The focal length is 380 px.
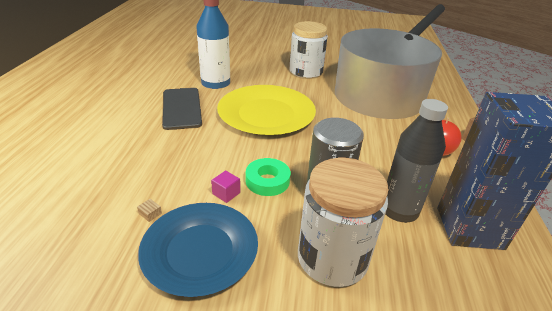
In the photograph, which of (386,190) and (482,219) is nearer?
(386,190)

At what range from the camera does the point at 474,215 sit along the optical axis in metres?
0.467

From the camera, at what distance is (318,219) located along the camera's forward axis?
391 mm

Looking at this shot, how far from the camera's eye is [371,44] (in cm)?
86.1

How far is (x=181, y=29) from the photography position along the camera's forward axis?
43.88 inches

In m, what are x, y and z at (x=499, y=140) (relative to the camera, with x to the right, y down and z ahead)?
(0.241, -0.016, 0.408)

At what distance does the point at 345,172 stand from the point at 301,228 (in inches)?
3.35

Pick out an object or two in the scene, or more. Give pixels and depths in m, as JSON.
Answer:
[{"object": "jar", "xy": [308, 49], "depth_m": 0.839}, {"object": "box", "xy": [499, 171], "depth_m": 0.424}, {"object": "block", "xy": [225, 186], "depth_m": 0.532}, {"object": "bottle", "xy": [213, 47], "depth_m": 0.770}]

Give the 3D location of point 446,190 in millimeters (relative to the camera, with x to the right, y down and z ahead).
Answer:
(239, 50, 529)

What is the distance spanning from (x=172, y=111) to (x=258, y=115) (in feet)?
0.544

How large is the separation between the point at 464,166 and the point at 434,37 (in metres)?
0.807

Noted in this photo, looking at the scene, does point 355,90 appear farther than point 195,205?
Yes

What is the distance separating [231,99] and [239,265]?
404mm

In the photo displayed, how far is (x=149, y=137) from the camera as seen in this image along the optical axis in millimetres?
669

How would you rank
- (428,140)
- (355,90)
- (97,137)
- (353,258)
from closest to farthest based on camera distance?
1. (353,258)
2. (428,140)
3. (97,137)
4. (355,90)

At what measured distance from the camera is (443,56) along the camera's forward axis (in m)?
1.035

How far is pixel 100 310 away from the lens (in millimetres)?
410

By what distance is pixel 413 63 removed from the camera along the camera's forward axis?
0.844 m
